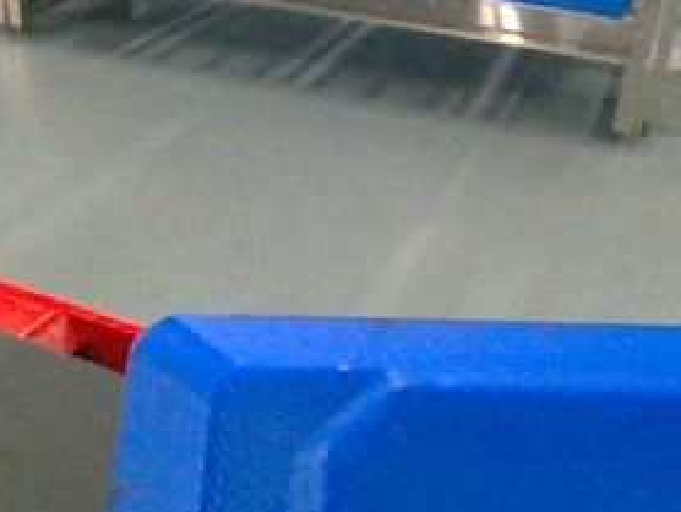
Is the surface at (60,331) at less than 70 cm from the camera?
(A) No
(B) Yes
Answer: (B)
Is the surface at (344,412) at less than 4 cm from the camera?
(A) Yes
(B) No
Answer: (B)
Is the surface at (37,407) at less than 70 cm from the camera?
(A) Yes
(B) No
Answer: (A)
